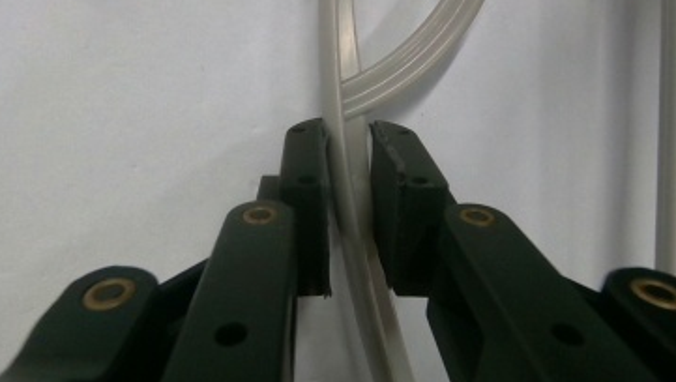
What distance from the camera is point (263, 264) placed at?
0.181 ft

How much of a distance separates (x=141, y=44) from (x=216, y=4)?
0.023 metres

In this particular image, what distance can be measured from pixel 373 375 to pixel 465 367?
0.045 m

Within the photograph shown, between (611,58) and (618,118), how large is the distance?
0.021m

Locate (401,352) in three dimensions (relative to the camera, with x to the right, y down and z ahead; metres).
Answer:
(0.015, 0.038, 0.096)

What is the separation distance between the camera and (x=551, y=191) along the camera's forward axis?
0.128 meters

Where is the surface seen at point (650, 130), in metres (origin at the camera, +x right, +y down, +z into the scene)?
(0.107, -0.021, 0.142)

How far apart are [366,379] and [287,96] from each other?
0.079m

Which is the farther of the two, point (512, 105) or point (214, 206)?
point (512, 105)

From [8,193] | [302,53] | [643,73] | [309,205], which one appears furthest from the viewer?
[643,73]

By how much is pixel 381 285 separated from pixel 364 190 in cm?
2.3

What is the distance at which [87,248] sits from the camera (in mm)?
94

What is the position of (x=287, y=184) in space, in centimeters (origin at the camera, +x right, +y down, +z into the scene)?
(-0.9, -0.1, 7.2)

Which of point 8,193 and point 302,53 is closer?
point 8,193

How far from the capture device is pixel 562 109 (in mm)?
134

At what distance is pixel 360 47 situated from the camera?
11.8cm

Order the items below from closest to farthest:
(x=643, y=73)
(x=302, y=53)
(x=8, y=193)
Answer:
(x=8, y=193) → (x=302, y=53) → (x=643, y=73)

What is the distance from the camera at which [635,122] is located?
141 millimetres

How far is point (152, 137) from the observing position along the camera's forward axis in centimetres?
10.2

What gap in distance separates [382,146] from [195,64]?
0.186 ft

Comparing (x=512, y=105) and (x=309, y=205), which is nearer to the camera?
(x=309, y=205)

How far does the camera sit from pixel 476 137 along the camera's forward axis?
12.5cm

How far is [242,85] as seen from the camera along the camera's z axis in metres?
0.109
